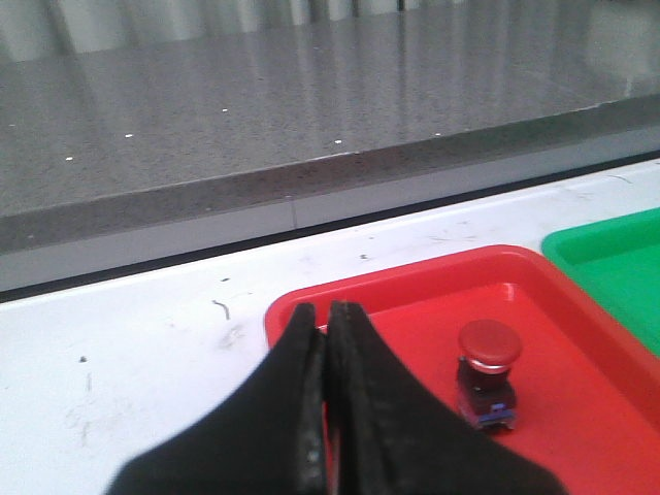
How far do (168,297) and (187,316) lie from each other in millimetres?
37

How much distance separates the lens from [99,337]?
460 millimetres

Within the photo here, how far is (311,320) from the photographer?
0.371 feet

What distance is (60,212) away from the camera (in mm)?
481

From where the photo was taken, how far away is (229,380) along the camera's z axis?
1.332ft

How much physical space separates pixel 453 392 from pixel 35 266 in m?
0.416

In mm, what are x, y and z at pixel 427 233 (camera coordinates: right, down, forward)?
(108, 10, 563)

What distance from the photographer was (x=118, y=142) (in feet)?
1.946

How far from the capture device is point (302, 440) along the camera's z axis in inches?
2.65

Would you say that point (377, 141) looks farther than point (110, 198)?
Yes

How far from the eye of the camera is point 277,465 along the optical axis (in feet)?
0.195

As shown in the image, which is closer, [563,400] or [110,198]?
[563,400]

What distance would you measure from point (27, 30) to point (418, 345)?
0.926m

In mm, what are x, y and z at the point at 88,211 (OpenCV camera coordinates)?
(-233, -12, 488)

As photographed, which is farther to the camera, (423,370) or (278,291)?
(278,291)

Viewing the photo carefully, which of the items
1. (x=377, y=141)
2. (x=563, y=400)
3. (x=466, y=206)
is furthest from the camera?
(x=466, y=206)

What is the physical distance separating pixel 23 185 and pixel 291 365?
0.528 meters

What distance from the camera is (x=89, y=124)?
65.3cm

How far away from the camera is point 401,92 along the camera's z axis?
0.673 meters

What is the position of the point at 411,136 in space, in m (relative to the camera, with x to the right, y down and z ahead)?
(0.089, -0.096, 0.554)

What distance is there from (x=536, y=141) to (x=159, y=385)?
18.73 inches

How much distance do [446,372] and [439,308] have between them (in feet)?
0.245

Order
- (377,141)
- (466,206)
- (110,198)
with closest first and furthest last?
(110,198), (377,141), (466,206)
